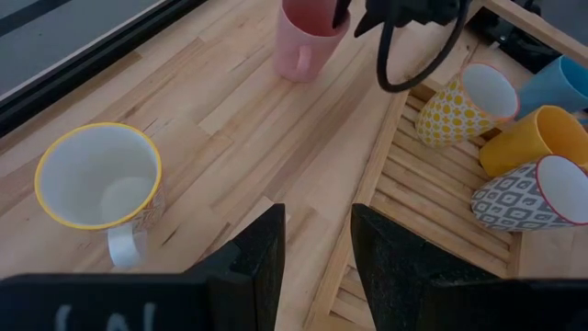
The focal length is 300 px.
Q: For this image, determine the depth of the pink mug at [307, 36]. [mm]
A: I'd estimate 343 mm.
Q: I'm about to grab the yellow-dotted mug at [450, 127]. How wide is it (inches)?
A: I'd estimate 3 in.
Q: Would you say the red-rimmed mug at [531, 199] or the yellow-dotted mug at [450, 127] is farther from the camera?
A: The yellow-dotted mug is further away.
